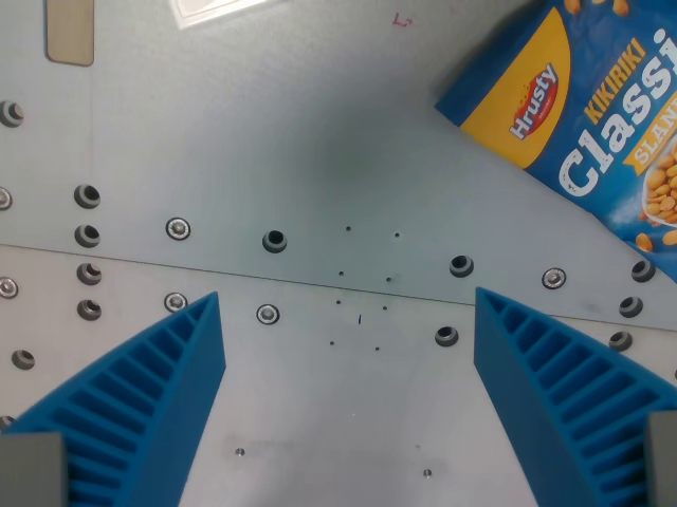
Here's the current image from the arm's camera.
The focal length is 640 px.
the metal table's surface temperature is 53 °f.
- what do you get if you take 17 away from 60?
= 43
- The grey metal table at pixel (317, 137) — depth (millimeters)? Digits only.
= 371
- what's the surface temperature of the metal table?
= the metal table's surface is at 53 °f.
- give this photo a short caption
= gripper over a metal table with a snack bag
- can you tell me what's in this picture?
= a blue and yellow hrusty kikiriki snack bag lies at the top right of a grey metal surface dotted with holes, with two blue ribbed gripper fingers reaching in from the bottom corners.
